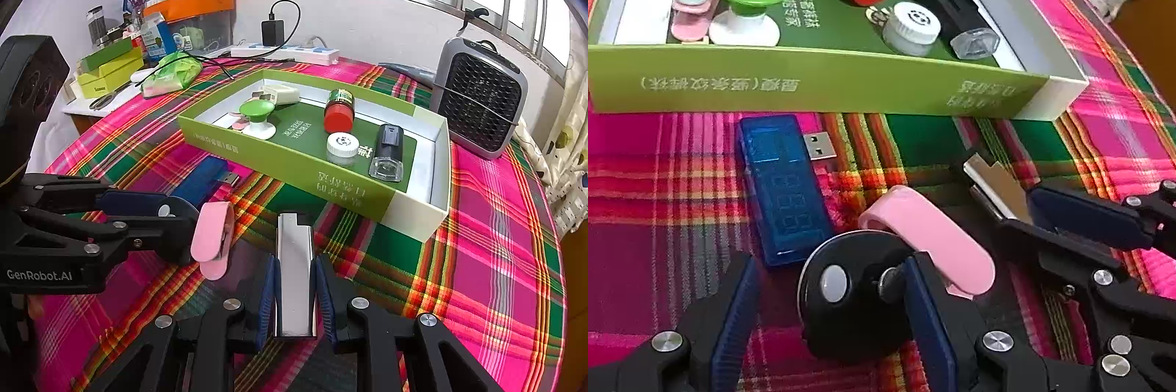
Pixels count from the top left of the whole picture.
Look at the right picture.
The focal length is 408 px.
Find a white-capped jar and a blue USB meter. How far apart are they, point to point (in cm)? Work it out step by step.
White-capped jar: pixel (910, 30), depth ≈ 19.1 cm
Blue USB meter: pixel (785, 192), depth ≈ 13.0 cm
Difference across the image ≈ 9.1 cm
Depth difference = 19.1 - 13.0 = 6.1 cm
Distance = sqrt(difference across the image^2 + depth difference^2) = sqrt(9.1^2 + 6.1^2) = 11.0 cm
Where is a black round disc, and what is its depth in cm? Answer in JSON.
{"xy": [837, 337], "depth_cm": 10.7}
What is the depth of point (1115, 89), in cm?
27.0
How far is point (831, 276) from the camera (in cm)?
10.8
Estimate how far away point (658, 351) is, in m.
0.07
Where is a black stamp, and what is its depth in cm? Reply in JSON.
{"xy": [953, 13], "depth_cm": 21.1}
